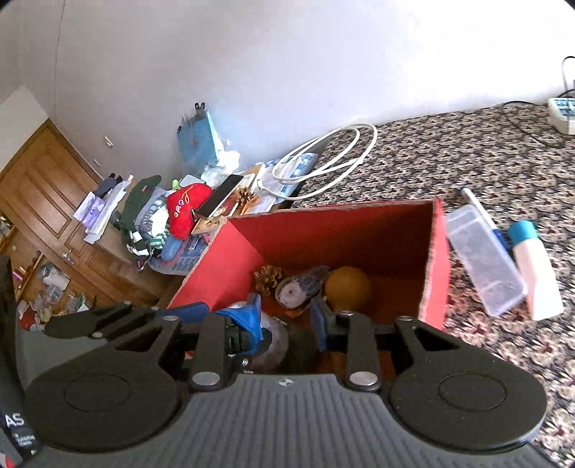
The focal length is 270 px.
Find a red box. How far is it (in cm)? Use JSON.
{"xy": [338, 230], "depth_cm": 29.7}
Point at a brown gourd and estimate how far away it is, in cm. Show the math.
Pixel: (348, 288)
Opposite edges: (324, 289), (372, 288)
Size in the image = √((372 − 324)² + (289 − 288)²) = 48 px
True size ≈ 5.6 cm
Distance from the camera = focal length × true size / size in the image = 270 × 5.6 / 48 = 31.5 cm
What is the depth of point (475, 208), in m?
0.278
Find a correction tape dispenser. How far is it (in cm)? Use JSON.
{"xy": [300, 288], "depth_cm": 36.1}
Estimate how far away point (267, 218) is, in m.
0.340
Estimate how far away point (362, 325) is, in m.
0.083
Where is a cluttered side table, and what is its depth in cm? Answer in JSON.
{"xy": [115, 239], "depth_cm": 101.3}
